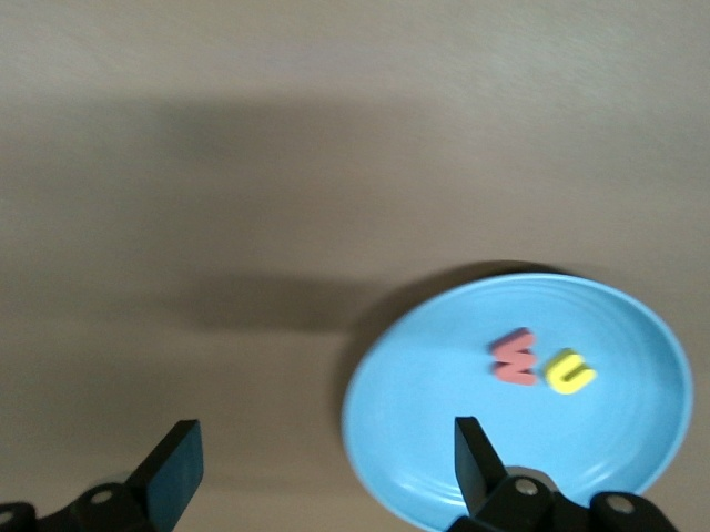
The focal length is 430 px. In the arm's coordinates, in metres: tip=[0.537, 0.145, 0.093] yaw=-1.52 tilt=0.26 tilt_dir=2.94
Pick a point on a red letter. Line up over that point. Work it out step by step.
Red letter: pixel (514, 357)
Where the gripper would land: (347, 310)
Offset right in the picture: about 0.097 m
Offset up in the picture: about -0.025 m
Picture right, in the arm's axes = (cos(yaw), sin(yaw)) = (cos(-1.52), sin(-1.52)) = (0.051, -0.999)
Picture up, in the arm's axes = (-sin(yaw), cos(yaw)) = (0.999, 0.051)
Move = offset right * picture right + offset up * picture up = 0.097 * (0.051, -0.999) + (-0.025) * (0.999, 0.051) = (-0.020, -0.098) m
Target = tip + move = (0.537, 0.145) + (-0.020, -0.098) = (0.517, 0.047) m
Distance to move = sqrt((-0.020)^2 + (-0.098)^2) = 0.100 m
Lined up already (within 0.02 m)? 0.100 >= 0.02, so no
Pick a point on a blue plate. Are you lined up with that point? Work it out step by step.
Blue plate: pixel (621, 464)
Where the gripper would land: (347, 310)
Offset right in the picture: about 0.172 m
Offset up in the picture: about -0.101 m
Picture right, in the arm's axes = (cos(yaw), sin(yaw)) = (cos(-1.52), sin(-1.52)) = (0.051, -0.999)
Picture up, in the arm's axes = (-sin(yaw), cos(yaw)) = (0.999, 0.051)
Move = offset right * picture right + offset up * picture up = 0.172 * (0.051, -0.999) + (-0.101) * (0.999, 0.051) = (-0.092, -0.177) m
Target = tip + move = (0.537, 0.145) + (-0.092, -0.177) = (0.445, -0.032) m
Distance to move = sqrt((-0.092)^2 + (-0.177)^2) = 0.199 m
Lined up (within 0.02 m)? 0.199 >= 0.02, so no
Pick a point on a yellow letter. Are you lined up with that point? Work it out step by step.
Yellow letter: pixel (569, 372)
Where the gripper would land: (347, 310)
Offset right in the picture: about 0.133 m
Offset up in the picture: about -0.038 m
Picture right, in the arm's axes = (cos(yaw), sin(yaw)) = (cos(-1.52), sin(-1.52)) = (0.051, -0.999)
Picture up, in the arm's axes = (-sin(yaw), cos(yaw)) = (0.999, 0.051)
Move = offset right * picture right + offset up * picture up = 0.133 * (0.051, -0.999) + (-0.038) * (0.999, 0.051) = (-0.031, -0.135) m
Target = tip + move = (0.537, 0.145) + (-0.031, -0.135) = (0.506, 0.010) m
Distance to move = sqrt((-0.031)^2 + (-0.135)^2) = 0.139 m
Lined up (within 0.02 m)? 0.139 >= 0.02, so no
